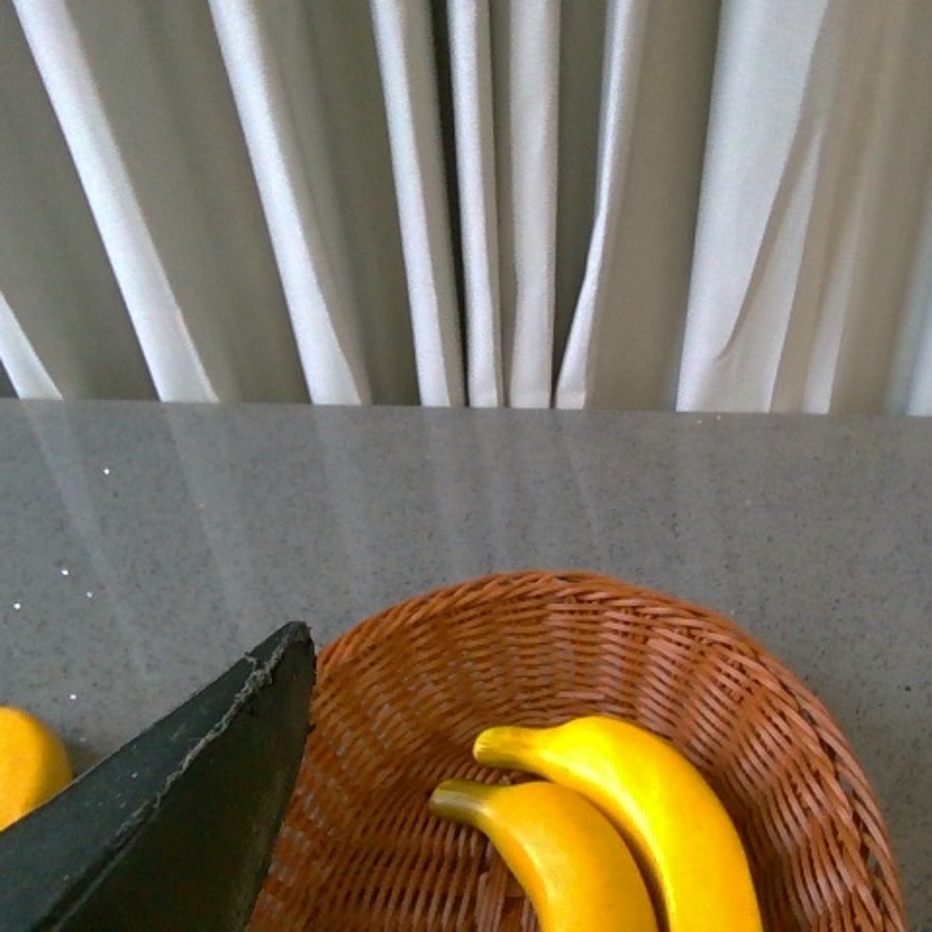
Query: Gripper-frame vertical error to the wicker basket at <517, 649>, in mm?
Result: Down 183 mm.
Query: How far do the fingertips need to slide left or right to match up with the yellow banana at <651, 791>, in mm?
Result: Right 21 mm.
Query: Say whether the arm needs to shift left or right to align with the wicker basket.
Result: Left.
Query: How much up or down, in gripper terms, separates the jaws' aim from the yellow banana at <651, 791>, in mm?
Result: Down 171 mm.
Query: Forward gap along the approach axis between gripper tips and the wicker basket, in mm?
Result: 198 mm.
Query: I need the approach-axis distance from the fingertips to the yellow banana at <651, 791>. I need it in mm.
Result: 110 mm.
